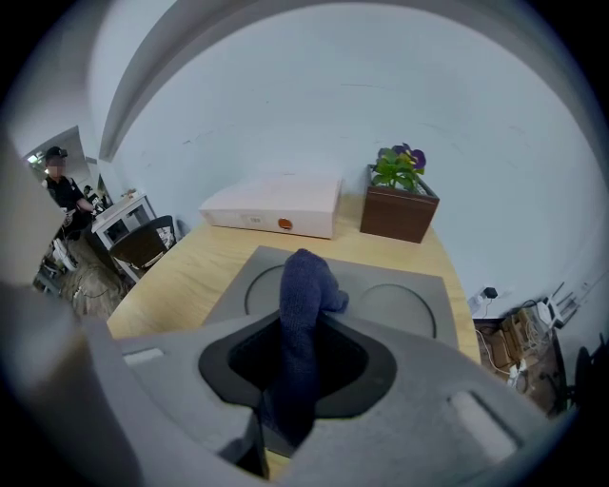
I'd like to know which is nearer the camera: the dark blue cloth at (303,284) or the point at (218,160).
The dark blue cloth at (303,284).
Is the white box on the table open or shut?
Shut
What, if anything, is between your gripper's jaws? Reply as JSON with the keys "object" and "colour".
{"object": "soft fuzzy item", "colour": "dark blue"}
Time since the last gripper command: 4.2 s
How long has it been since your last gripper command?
4.2 s
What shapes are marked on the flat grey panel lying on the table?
Two circles
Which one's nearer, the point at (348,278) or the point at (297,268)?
The point at (297,268).
